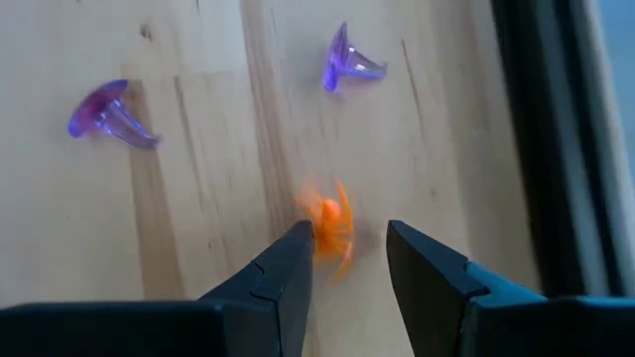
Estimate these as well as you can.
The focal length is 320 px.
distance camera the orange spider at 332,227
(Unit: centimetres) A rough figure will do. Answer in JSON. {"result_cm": 11}
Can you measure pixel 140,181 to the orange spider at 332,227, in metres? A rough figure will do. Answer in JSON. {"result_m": 0.07}
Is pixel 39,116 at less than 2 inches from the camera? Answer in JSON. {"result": false}
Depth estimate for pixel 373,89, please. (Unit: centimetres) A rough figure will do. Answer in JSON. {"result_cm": 12}
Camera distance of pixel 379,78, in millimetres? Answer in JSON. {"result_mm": 119}
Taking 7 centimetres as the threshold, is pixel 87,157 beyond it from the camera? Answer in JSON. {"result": true}
